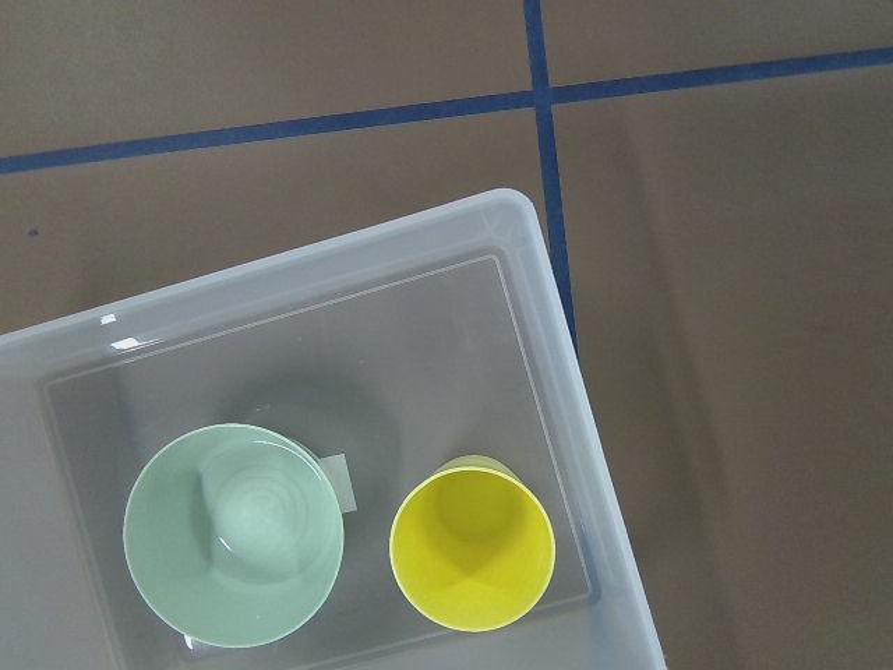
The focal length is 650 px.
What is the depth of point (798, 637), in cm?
37.6
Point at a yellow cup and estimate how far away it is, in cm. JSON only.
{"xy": [472, 538], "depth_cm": 37.4}
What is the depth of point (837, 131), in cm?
37.3
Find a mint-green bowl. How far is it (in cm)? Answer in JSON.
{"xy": [233, 529], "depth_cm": 38.6}
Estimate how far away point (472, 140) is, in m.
0.383
